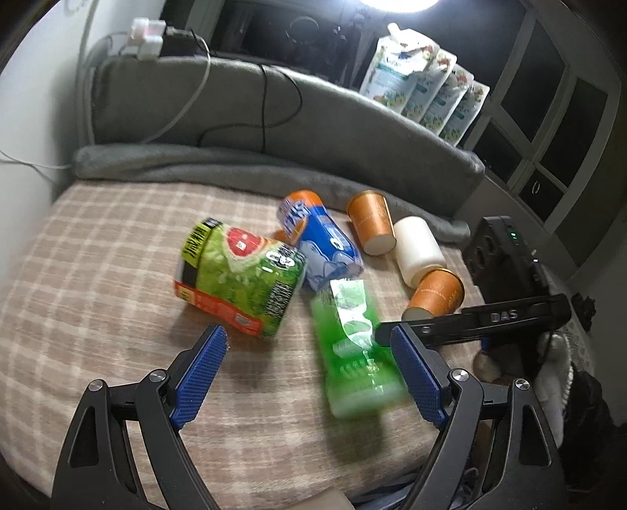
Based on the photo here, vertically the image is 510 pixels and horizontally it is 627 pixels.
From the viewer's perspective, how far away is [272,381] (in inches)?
7.53

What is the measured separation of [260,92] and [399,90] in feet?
1.015

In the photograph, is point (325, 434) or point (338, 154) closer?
point (325, 434)

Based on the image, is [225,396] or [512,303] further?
[225,396]

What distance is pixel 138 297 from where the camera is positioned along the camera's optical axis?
191mm

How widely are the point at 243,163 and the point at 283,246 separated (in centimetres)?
23.5

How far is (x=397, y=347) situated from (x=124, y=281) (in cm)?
25.0

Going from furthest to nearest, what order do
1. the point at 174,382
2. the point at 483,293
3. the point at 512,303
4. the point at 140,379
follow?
the point at 483,293, the point at 140,379, the point at 512,303, the point at 174,382

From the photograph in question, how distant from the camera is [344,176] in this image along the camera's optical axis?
0.430 meters

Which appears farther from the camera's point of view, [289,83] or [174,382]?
[289,83]

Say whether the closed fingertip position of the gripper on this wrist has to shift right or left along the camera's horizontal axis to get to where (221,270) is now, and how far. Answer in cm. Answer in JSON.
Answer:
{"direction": "left", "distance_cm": 6.5}

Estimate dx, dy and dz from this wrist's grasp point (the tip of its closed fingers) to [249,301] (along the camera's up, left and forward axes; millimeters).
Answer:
(6, 43, 39)

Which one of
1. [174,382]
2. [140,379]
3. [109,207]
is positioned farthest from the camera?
[109,207]

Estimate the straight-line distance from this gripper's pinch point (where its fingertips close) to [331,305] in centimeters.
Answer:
7.7

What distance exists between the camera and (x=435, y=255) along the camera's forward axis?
1.021ft

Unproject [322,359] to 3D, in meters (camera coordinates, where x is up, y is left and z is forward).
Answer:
(-0.096, -0.013, 0.223)

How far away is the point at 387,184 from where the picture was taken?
17.82 inches

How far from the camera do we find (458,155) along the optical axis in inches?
16.30

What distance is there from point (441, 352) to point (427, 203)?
1.168 feet

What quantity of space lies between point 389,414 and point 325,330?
0.116 metres

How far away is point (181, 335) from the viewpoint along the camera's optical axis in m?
0.188

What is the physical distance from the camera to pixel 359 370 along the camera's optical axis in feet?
0.535

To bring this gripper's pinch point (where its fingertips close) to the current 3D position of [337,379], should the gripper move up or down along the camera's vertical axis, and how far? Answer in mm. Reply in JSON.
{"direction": "down", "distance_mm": 55}

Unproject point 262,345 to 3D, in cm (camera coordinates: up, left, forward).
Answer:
(-7.9, 4.3, 21.2)

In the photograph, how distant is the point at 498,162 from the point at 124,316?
208.0cm

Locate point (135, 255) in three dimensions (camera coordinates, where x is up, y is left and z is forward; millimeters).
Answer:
(7, 195, 221)

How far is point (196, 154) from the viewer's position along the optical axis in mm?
325
